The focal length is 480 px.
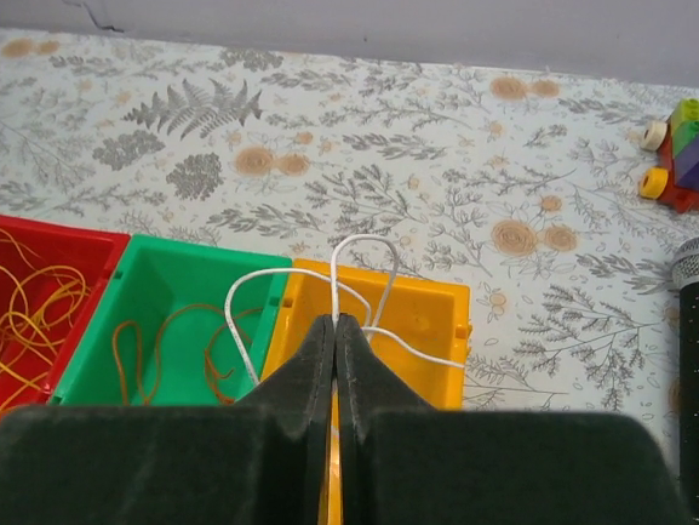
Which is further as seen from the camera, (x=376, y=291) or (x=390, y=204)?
(x=390, y=204)

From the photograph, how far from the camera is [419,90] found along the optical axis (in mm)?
532

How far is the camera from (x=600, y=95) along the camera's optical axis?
0.52m

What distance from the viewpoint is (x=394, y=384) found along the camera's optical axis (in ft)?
0.30

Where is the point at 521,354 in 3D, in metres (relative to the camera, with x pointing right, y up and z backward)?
(0.133, -0.071, -0.369)

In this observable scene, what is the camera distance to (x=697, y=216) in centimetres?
43.3

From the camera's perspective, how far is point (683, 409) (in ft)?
1.08

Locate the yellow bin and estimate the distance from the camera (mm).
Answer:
(425,309), 327 mm

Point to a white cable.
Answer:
[333, 274]

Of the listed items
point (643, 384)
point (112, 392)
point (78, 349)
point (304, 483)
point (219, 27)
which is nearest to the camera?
point (304, 483)

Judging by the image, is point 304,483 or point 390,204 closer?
point 304,483

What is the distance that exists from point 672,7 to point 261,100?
0.43 m

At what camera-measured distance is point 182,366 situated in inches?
14.39

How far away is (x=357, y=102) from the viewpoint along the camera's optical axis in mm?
524

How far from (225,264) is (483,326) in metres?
0.21

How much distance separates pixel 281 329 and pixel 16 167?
0.39 meters

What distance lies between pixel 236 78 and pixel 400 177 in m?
0.24

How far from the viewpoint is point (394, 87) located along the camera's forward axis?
53.5cm

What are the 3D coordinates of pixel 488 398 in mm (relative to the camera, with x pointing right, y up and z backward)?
(103, -100, -352)
